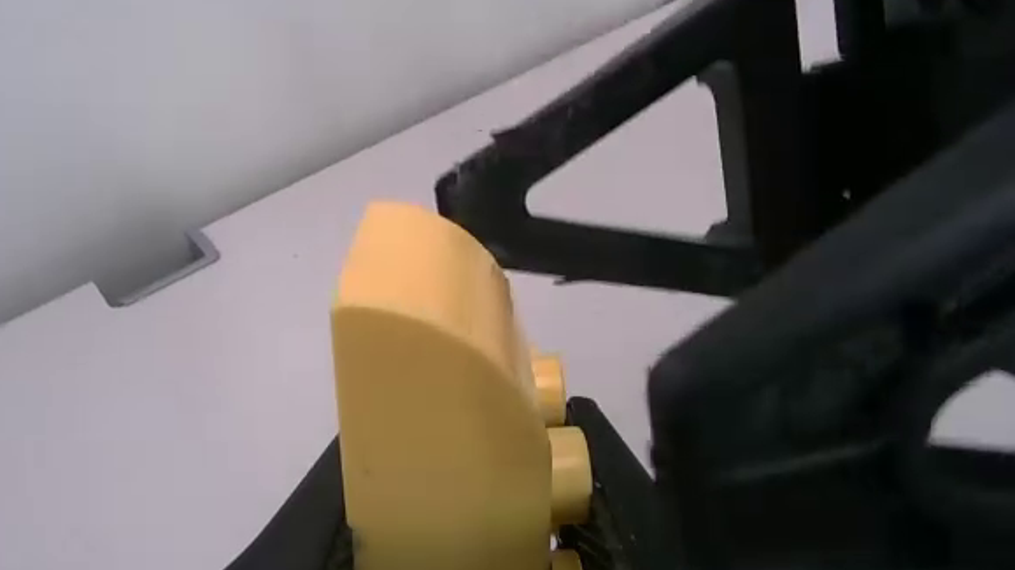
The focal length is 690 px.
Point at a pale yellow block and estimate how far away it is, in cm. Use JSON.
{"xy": [444, 434], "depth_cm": 6.0}
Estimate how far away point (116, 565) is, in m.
0.28
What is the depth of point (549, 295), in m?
0.40
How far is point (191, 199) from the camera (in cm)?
43.9
